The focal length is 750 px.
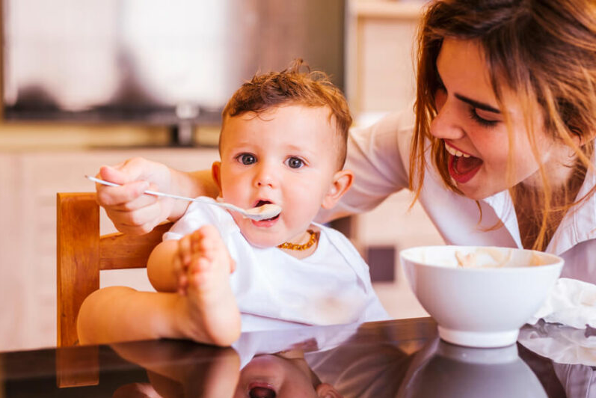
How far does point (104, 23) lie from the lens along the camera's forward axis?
8.87ft

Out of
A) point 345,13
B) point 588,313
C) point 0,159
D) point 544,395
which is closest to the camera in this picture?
point 544,395

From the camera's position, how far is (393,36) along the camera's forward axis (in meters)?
3.17

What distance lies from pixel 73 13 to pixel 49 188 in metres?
0.66

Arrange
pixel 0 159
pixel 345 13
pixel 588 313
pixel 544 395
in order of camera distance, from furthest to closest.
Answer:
pixel 345 13 > pixel 0 159 > pixel 588 313 > pixel 544 395

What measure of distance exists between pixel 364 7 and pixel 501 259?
230 cm

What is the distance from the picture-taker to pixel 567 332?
830 millimetres

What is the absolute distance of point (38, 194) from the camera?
8.07ft

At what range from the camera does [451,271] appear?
0.68 meters

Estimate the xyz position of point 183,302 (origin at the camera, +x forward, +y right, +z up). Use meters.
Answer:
(0.70, -0.11, -0.10)

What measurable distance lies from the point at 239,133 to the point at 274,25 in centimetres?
202

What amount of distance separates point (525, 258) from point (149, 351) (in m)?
0.41

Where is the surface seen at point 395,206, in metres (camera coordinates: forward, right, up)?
(2.89, 0.37, -0.03)

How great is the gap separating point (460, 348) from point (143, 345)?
11.9 inches

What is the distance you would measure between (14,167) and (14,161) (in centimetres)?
2

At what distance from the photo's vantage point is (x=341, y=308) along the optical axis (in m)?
0.98

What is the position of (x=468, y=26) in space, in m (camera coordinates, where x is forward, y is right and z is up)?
(0.89, 0.20, 0.21)

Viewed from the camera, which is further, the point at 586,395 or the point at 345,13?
the point at 345,13

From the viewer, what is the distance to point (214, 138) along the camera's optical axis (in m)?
3.02

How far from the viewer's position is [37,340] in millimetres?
2463

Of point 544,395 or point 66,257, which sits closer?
point 544,395

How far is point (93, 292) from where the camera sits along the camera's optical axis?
0.89 metres

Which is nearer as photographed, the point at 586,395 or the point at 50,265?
the point at 586,395
